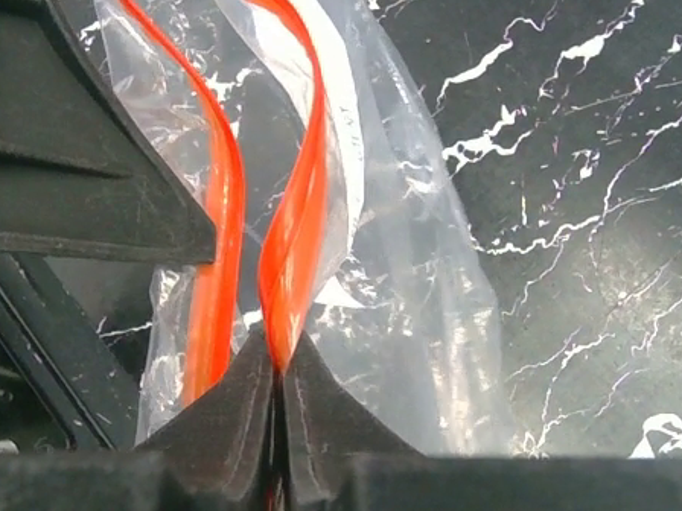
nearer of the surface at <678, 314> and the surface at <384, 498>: The surface at <384, 498>
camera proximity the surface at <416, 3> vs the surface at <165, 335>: The surface at <165, 335>
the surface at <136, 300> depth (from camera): 15 inches
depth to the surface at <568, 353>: 15 inches
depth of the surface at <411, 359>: 15 inches
